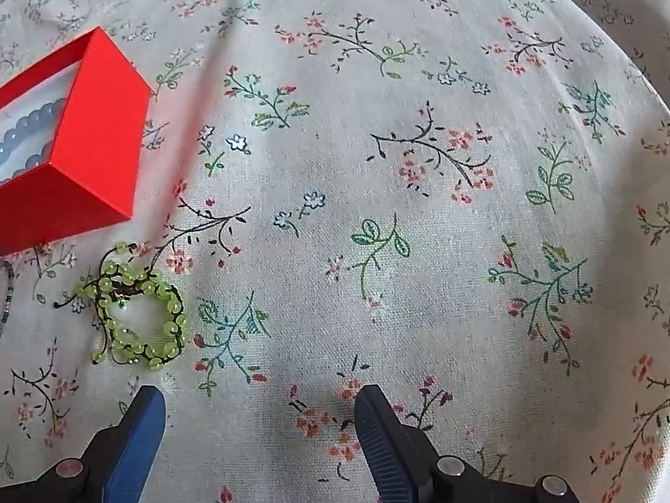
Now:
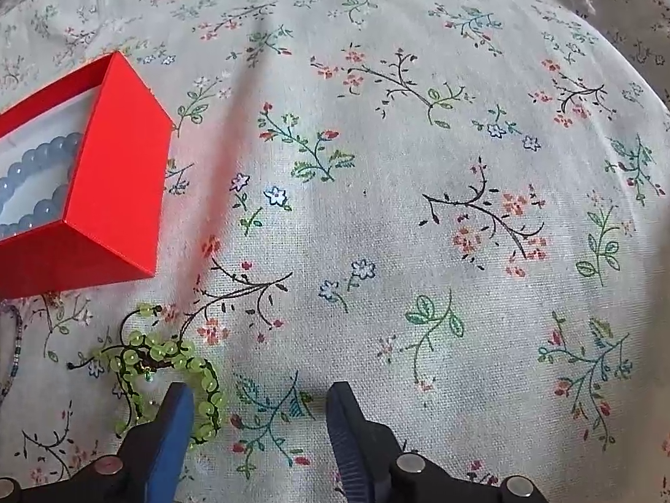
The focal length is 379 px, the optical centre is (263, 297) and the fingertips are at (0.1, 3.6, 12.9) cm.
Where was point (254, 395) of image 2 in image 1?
[215, 315]
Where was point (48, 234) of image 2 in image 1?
[35, 177]
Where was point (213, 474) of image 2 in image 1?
[177, 392]
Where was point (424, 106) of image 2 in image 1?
[377, 61]
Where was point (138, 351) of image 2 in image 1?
[112, 280]
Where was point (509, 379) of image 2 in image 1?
[458, 297]
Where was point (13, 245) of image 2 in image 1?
[6, 191]
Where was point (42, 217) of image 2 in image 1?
[32, 169]
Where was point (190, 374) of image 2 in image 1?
[158, 300]
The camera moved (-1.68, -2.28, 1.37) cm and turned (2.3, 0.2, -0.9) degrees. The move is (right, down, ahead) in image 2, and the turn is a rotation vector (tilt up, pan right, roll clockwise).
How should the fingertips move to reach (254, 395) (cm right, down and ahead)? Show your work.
In image 1: (215, 315)
Lens distortion: small
With the camera's turn undone = (215, 315) rotated by (-2.3, -0.2, 0.9) degrees = (213, 330)
Disparity in y = 330 - 395 = -65 px
Pixels from centre = 330 - 297 = 33 px
Depth = (focal length * move down - pixels from centre * move ahead) / disparity = (379 * (-2.28) - 33 * 1.37) / (-65) = (-864.12 - 45.21) / (-65) = -909.33 / (-65) = 14.0 cm
Right of the camera = (x - centre x) * depth / focal length = (254 - 263) * 14.0 / 379 = -0.3 cm
Down from the camera = (y - centre y) * depth / focal length = (395 - 297) * 14.0 / 379 = 3.6 cm
Offset = (right, down, depth) - fingertips = (-0.3, 3.6, 14.0) - (0.1, 3.6, 12.9) = (-0.4, 0.0, 1.1) cm
Between the fingers? maybe
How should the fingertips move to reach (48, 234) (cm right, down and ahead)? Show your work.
In image 1: (35, 177)
Lens distortion: too large to triangulate
Estimated depth ≈ 11.5 cm
Right of the camera ≈ -7.5 cm
Down from the camera ≈ -2.2 cm
Offset = (right, down, depth) - fingertips = (-7.5, -2.2, 11.5) - (0.1, 3.6, 12.9) = (-7.6, -5.8, -1.4) cm
Between the fingers? no
